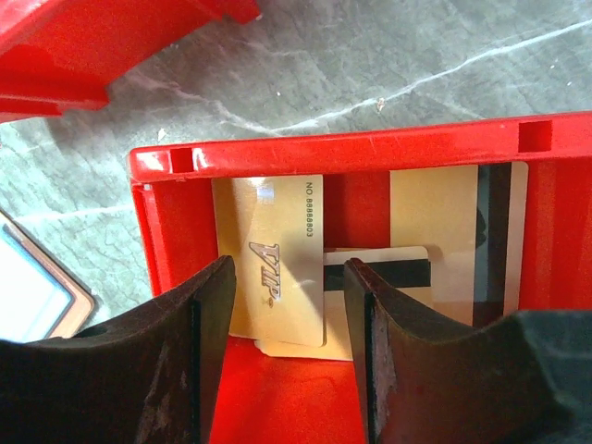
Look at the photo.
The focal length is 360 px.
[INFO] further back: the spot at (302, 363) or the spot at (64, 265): the spot at (64, 265)
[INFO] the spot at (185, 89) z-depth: 18 cm
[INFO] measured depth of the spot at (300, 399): 15 cm
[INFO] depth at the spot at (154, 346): 7 cm
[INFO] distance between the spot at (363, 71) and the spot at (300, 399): 14 cm
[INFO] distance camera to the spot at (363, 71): 16 cm
